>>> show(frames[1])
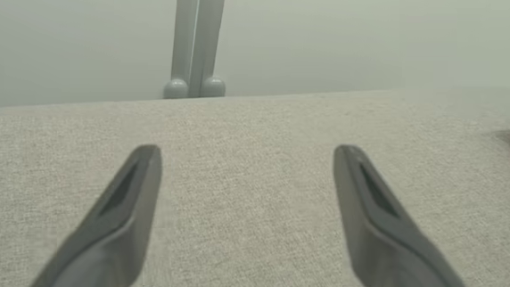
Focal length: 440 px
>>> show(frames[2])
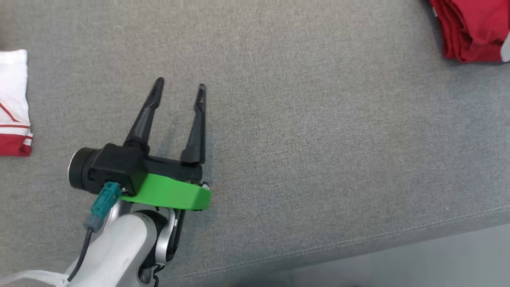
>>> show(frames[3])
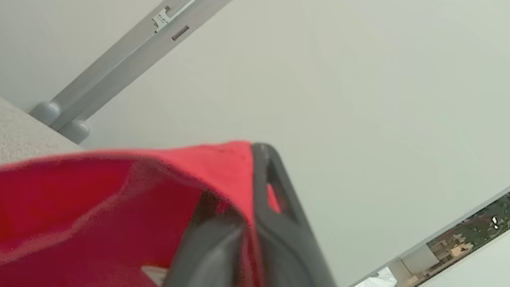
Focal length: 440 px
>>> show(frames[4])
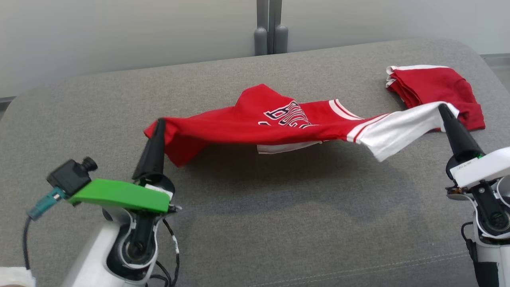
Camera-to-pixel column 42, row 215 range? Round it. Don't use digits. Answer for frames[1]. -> twenty-four centimetres
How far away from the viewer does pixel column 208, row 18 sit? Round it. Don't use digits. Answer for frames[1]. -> sixty-six centimetres
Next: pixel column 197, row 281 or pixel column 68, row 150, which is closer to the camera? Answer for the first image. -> pixel column 197, row 281
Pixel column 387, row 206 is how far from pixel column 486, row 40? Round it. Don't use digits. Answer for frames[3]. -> forty-eight centimetres
